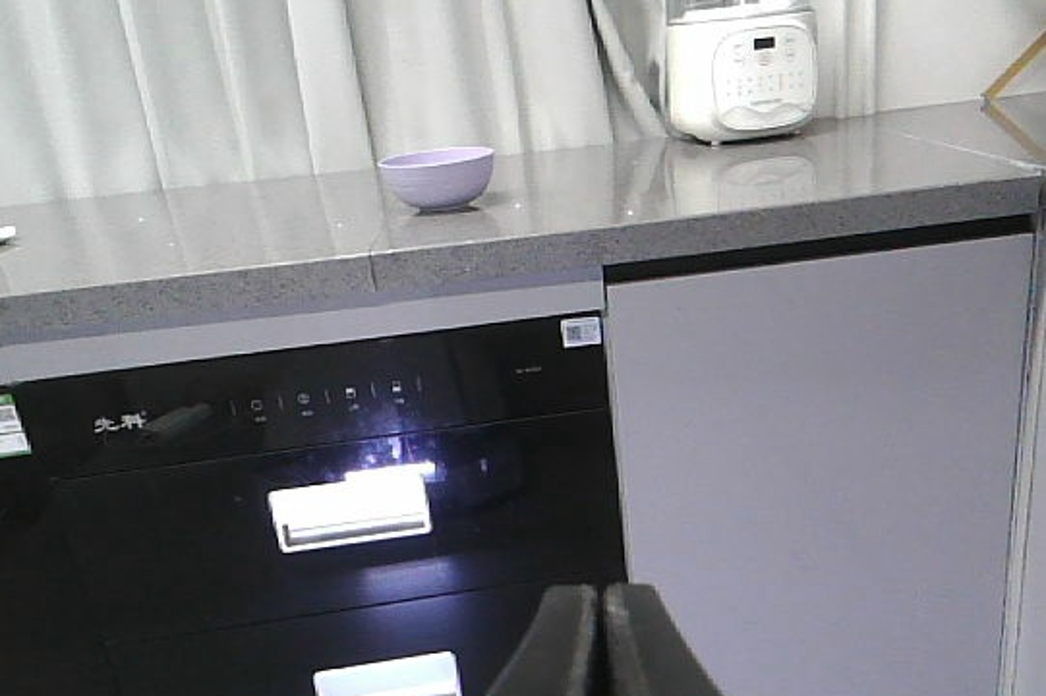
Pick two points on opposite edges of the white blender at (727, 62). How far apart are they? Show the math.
Real size: about 22.0 cm
Edges: (666, 62), (816, 62)
Apparent size = 816 - 666 = 150 px
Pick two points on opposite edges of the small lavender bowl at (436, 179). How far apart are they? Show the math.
Real size: about 11.4 cm
Edges: (389, 185), (491, 173)
Apparent size = sqrt((491 - 389)^2 + (185 - 173)^2) = 103 px
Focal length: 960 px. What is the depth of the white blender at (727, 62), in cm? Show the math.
Distance = focal length * real size / apparent size = 960 * 22.0 / 150 = 140.8 cm
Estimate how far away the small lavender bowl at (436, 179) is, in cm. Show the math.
Distance = focal length * real size / apparent size = 960 * 11.4 / 103 = 106.3 cm
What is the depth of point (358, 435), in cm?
102.6
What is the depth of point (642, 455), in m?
1.07
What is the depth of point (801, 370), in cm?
105.0
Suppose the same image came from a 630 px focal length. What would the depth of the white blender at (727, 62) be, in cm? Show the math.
Distance = focal length * real size / apparent size = 630 * 22.0 / 150 = 92.4 cm
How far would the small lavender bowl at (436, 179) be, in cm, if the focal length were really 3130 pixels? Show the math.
Distance = focal length * real size / apparent size = 3130 * 11.4 / 103 = 346.4 cm
